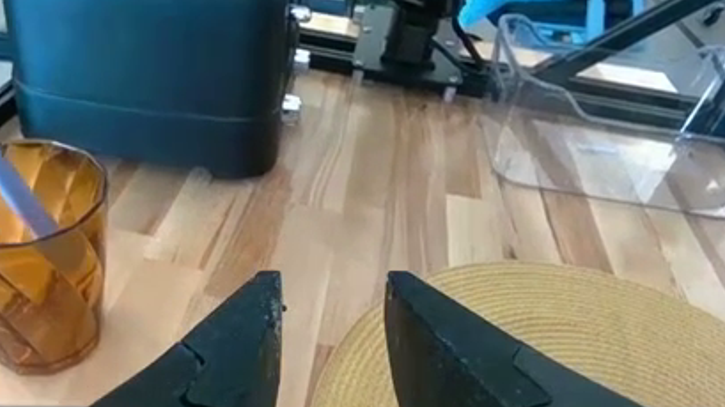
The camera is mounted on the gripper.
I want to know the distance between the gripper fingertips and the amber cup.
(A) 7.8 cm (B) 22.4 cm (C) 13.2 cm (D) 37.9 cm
B
